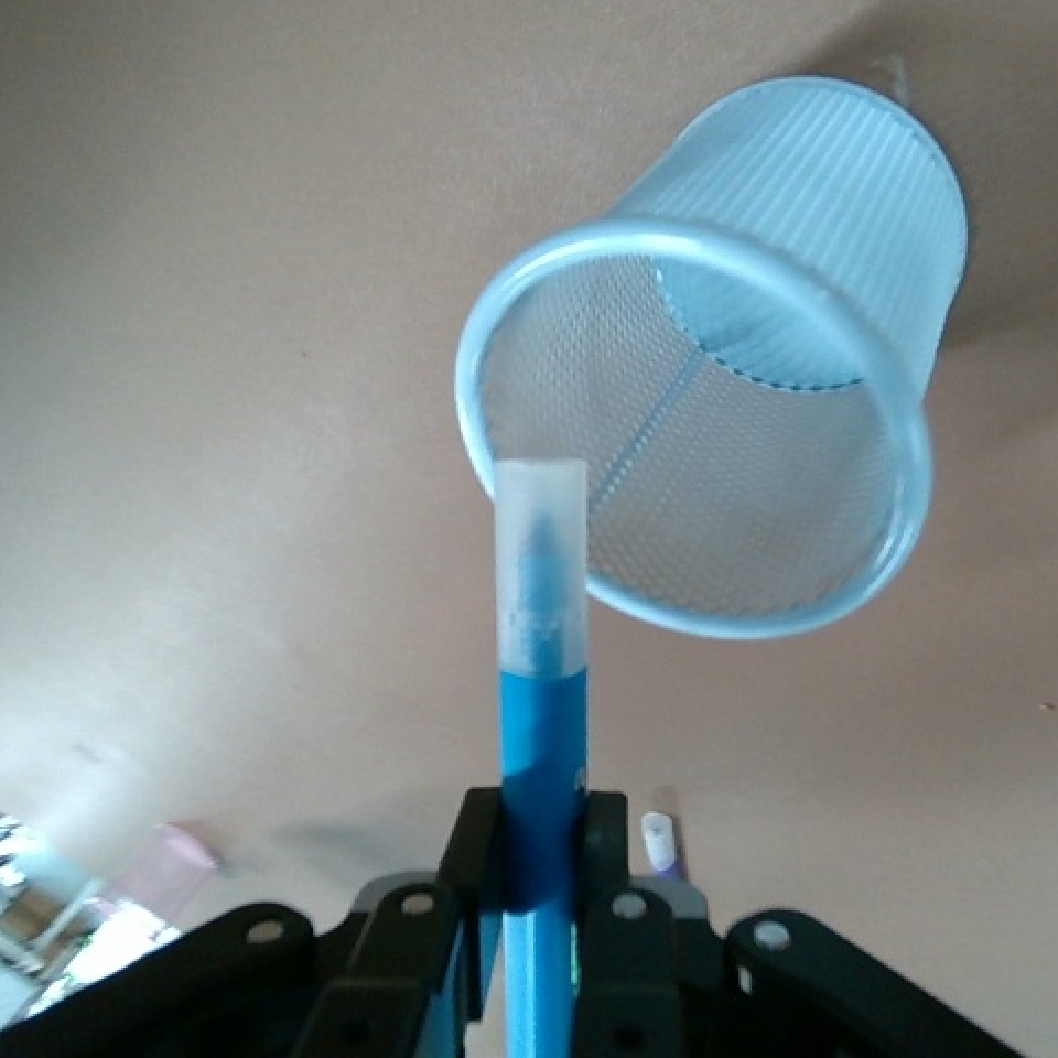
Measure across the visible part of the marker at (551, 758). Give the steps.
Real size ≈ 1.4 cm
Opposite edges: (501, 759), (587, 758)
Size in the image = √((587 - 501)² + (759 - 758)²) = 86 px
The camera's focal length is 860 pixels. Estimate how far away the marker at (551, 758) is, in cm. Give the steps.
Distance = focal length · real size / size in the image = 860 · 1.4 / 86 = 14.0 cm
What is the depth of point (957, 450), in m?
0.239
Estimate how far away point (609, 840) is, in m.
0.139
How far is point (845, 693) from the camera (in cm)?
32.6
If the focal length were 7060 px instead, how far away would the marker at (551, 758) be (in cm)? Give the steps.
Distance = focal length · real size / size in the image = 7060 · 1.4 / 86 = 114.9 cm
